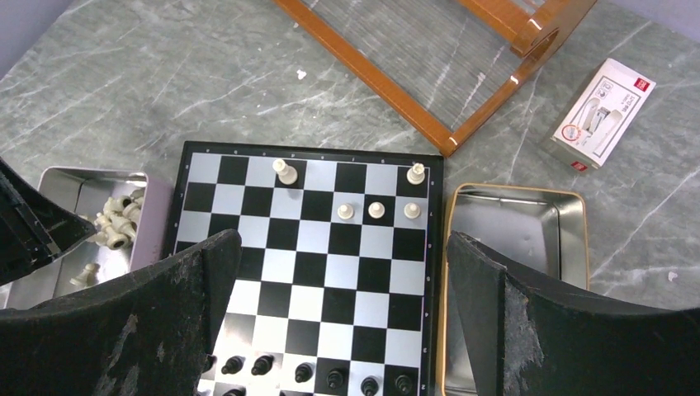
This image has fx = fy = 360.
How far would my fingertips travel in a straight line to get to the white pawn at x=285, y=171? Answer in a sentence.
The fingertips are 8.2 inches from the white pawn at x=285, y=171.
How much more must the gripper move forward for its fingers to be level with the white box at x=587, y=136? Tell me briefly.
7.3 inches forward.
Is the white box found on the right side of the jaws from the camera's view? Yes or no?
yes
In this wrist-cam shot, is the metal tray at x=526, y=222 on the left or the right side of the fingers? Tell me briefly.
Right, judging by the image.
Along the approach direction, how far must the gripper still advance to reach the board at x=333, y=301? Tell me briefly.
About 2.5 inches.
